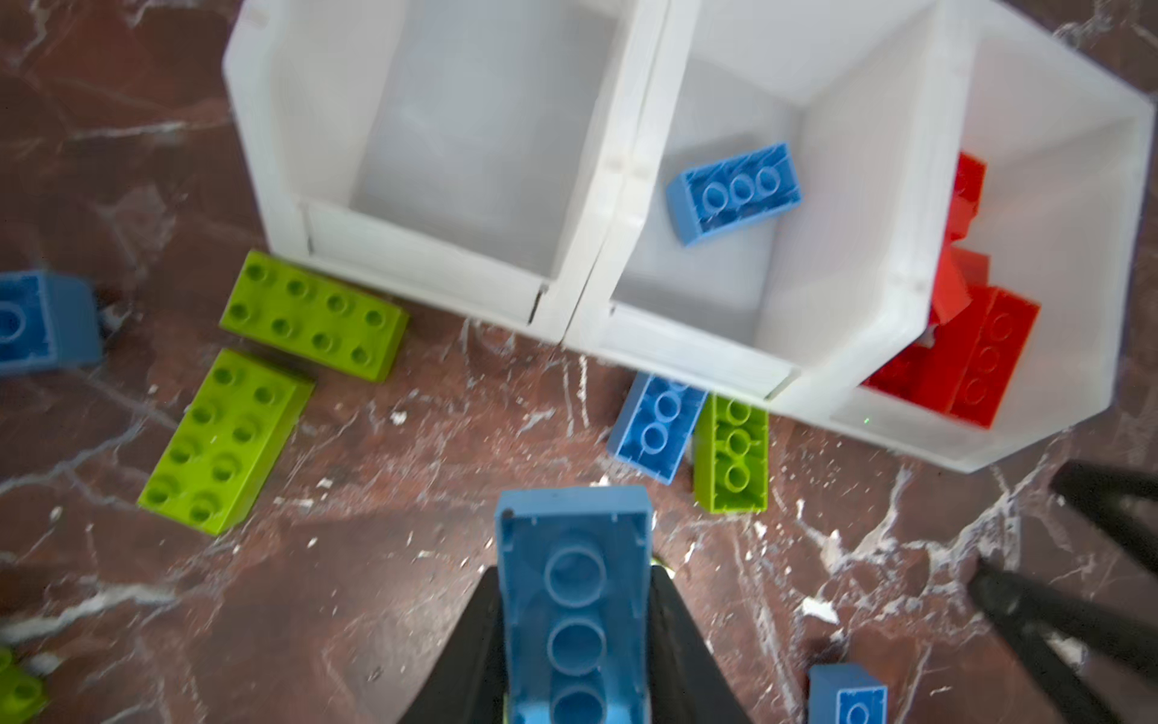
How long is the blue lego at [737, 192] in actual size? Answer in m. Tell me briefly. The longest side of the blue lego at [737, 192] is approximately 0.070 m.
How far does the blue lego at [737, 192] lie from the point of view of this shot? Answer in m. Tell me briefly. The depth of the blue lego at [737, 192] is 0.215 m.
